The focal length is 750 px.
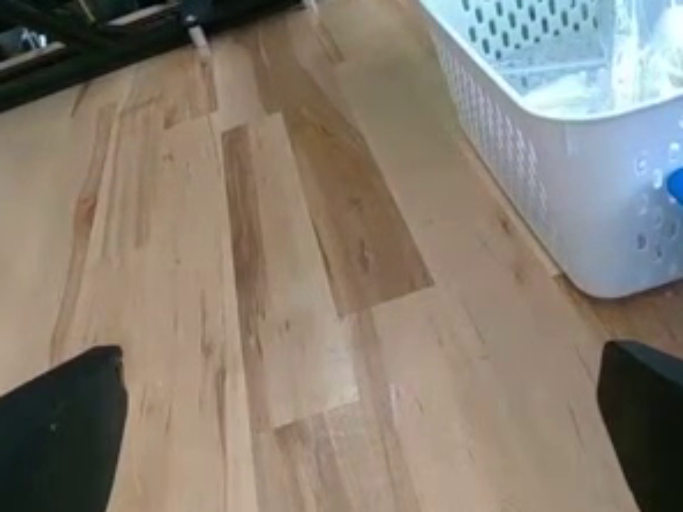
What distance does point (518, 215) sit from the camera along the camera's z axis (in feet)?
1.132

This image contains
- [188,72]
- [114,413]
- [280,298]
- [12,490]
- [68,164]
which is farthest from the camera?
[188,72]

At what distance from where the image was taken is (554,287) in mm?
302

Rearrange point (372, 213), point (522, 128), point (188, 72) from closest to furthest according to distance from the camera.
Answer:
point (522, 128), point (372, 213), point (188, 72)

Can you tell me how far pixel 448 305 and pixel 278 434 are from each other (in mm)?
88

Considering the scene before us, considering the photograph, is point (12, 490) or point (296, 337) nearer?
point (12, 490)

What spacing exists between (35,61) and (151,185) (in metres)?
0.347

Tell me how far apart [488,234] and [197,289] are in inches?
5.68

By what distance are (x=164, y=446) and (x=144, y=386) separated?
0.130ft

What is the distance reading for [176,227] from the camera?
0.427 metres

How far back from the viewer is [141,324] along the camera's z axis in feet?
1.185

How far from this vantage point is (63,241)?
452mm

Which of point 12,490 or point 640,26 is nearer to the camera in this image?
point 12,490

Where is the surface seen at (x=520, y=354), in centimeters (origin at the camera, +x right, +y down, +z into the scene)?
(6.6, 3.6, 28.1)

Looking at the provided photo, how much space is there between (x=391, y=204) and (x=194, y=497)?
179mm

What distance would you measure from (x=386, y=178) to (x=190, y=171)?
143 mm

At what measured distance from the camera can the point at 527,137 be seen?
0.862 feet

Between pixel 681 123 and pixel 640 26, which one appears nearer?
pixel 681 123

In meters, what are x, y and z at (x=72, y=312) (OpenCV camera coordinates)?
(-0.142, 0.030, 0.386)

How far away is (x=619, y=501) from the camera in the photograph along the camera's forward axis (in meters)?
0.224

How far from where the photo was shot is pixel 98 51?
697 mm

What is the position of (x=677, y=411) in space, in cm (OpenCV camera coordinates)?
(4.0, 1.8, 9.0)

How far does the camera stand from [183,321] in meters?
0.354
